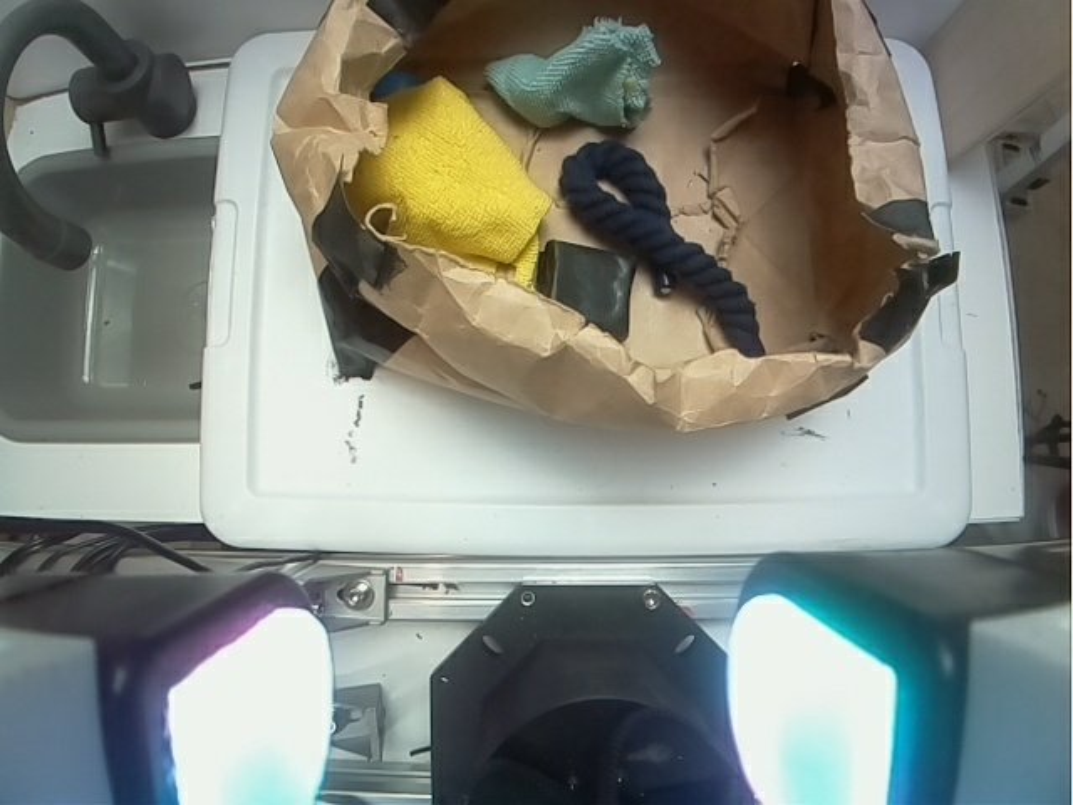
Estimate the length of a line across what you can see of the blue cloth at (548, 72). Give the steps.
True span ≈ 8.7 cm
Opposite edges: (485, 72), (653, 72)
Apparent span = 653 − 485 = 168 px
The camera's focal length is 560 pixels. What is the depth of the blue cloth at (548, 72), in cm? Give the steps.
Distance = focal length × true span / apparent span = 560 × 8.7 / 168 = 29.0 cm
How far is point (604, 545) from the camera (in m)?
0.281
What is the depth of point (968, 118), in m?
0.268
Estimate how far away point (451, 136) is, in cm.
25.6
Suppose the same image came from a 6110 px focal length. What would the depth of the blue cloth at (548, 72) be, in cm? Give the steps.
Distance = focal length × true span / apparent span = 6110 × 8.7 / 168 = 316.4 cm
